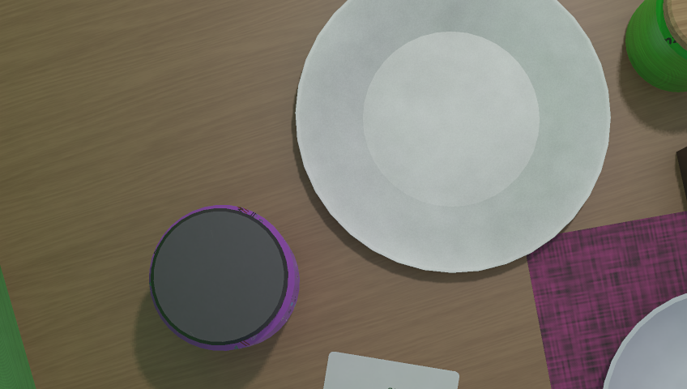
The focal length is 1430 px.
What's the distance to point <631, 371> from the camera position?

91.7 centimetres.

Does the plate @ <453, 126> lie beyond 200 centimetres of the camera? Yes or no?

No.

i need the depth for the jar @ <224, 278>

82.1 centimetres.

